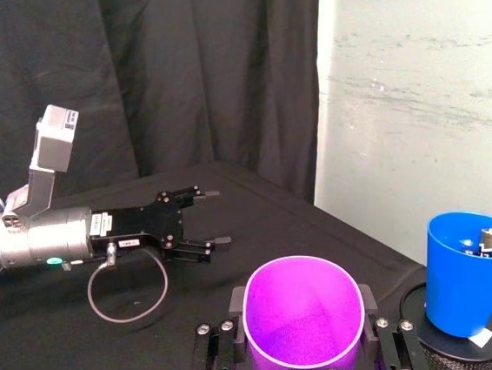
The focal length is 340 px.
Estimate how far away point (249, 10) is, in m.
0.798
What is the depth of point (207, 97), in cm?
84.1
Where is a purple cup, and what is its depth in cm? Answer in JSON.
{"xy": [304, 312], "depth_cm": 17.3}
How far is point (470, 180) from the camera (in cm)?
70.7
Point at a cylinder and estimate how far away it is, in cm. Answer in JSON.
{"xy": [55, 232], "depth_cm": 34.6}
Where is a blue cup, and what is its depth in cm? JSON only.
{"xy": [466, 283], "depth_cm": 23.4}
